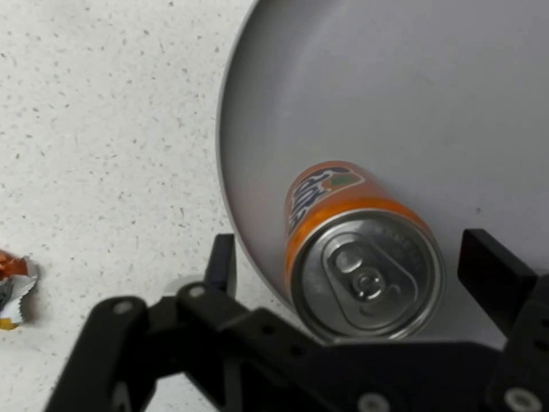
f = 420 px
Q1. How far away from the viewer does point (410, 64) sit?
A1. 22.7cm.

Q2. Now find how far point (410, 64) is from point (7, 331).
A2. 28.6cm.

Q3. Give me the depth of point (282, 142).
A3. 23.4cm.

Q4. is the camera less than 20cm away from point (7, 331)
A4. Nope.

Q5. Point (391, 217) or point (88, 253): which one is nearer the camera?
A5. Point (391, 217).

Q6. At what distance from the camera does point (22, 52) appear?
A6. 22.1cm.

Q7. Using depth, how far is point (391, 217) from point (22, 52)?
A7. 20.9cm.

